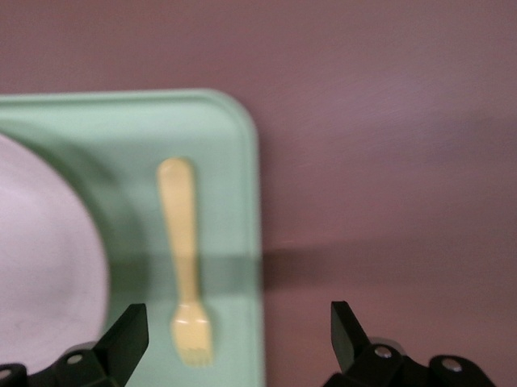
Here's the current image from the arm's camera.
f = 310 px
[INFO] fingertip offset to the tray @ (107, 140) (metres; positive means right and down and forward): (-0.09, -0.09, 0.05)
[INFO] tool-frame planar TCP move to the plate @ (52, 260) (metres; count right and down as positive): (-0.13, -0.01)
